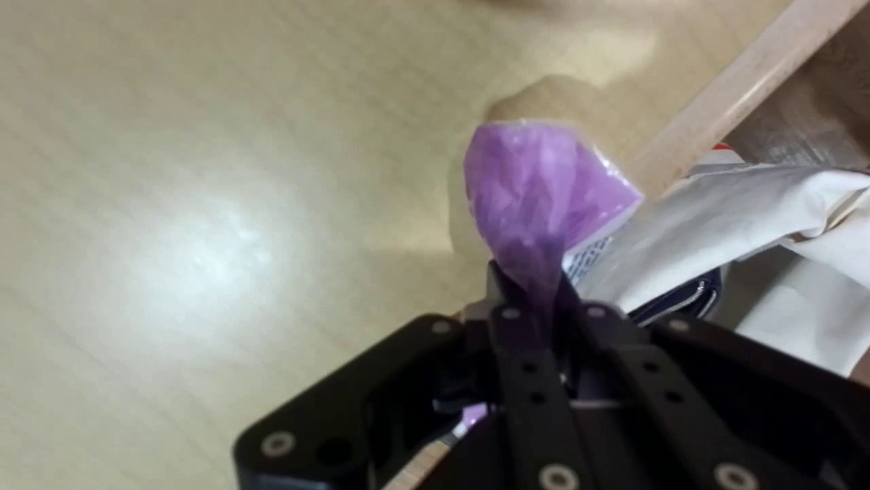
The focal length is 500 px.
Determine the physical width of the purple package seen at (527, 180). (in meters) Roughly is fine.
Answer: Close to 0.05 m.
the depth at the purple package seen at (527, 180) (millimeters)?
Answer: Estimated at 144 mm.
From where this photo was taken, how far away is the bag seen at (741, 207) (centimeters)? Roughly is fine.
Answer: 28 cm or so.
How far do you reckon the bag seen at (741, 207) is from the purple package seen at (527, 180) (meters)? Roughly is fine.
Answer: 0.20 m or so.
